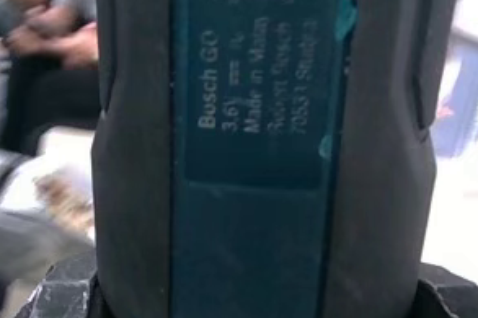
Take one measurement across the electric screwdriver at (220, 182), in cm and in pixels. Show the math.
True span ≈ 3.5 cm
Endpoints: (95, 182), (433, 182)
Span in pixels = 433 − 95 = 338 px
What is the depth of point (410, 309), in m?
0.076
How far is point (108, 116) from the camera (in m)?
0.066
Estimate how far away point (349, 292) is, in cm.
6.6
